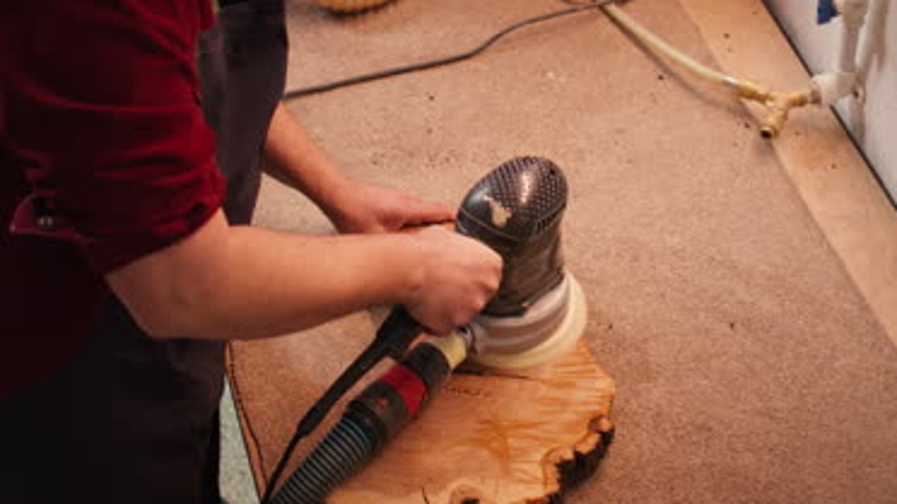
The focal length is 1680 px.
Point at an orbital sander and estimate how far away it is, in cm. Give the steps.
Pixel: (526, 271)
Opposite edges: (517, 157), (526, 367)
Apparent span = sqrt((526 - 517)^2 + (367 - 157)^2) = 210 px
Actual span ≈ 19.0 cm
Distance from the camera = focal length * actual span / apparent span = 1680 * 19.0 / 210 = 152.0 cm
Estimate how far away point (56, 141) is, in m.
1.131
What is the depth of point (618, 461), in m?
1.548
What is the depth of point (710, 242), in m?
1.748
